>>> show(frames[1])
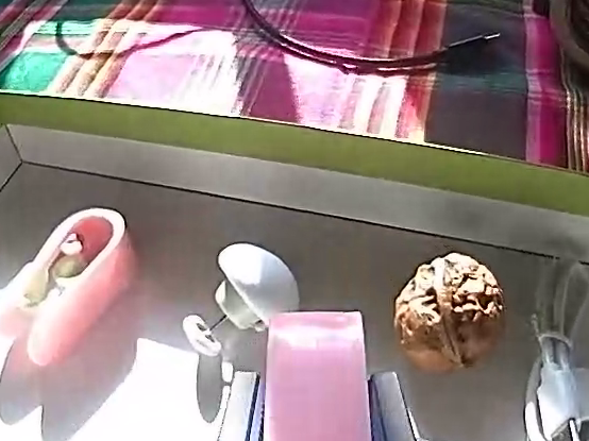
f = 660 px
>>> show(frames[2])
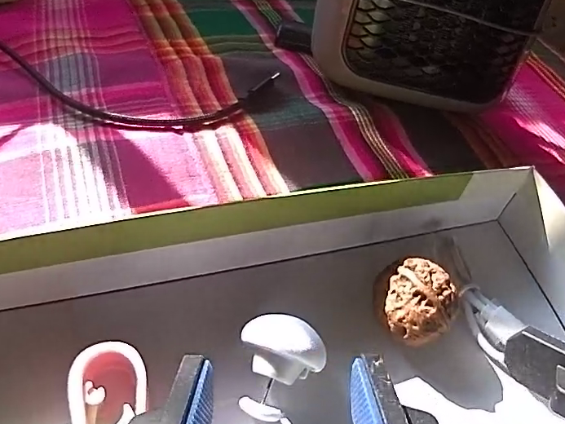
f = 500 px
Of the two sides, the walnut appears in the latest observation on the right.
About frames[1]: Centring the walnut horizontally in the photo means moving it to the left.
